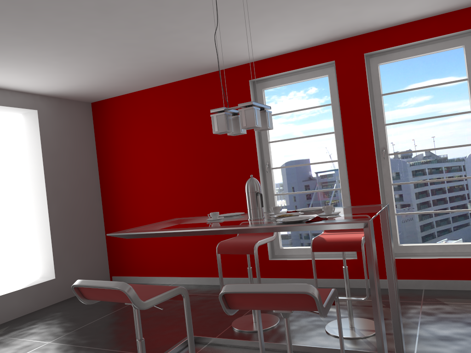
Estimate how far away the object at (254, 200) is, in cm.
263.2
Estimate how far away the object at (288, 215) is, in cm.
253.0
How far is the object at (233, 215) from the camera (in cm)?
303.0
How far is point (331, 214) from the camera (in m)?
2.362
